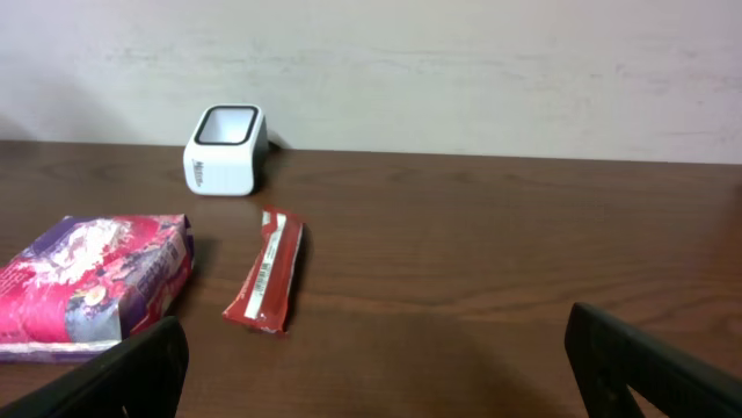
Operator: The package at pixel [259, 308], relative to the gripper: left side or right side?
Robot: left
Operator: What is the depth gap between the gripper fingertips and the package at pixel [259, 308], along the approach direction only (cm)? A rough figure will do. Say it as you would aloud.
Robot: sixteen centimetres
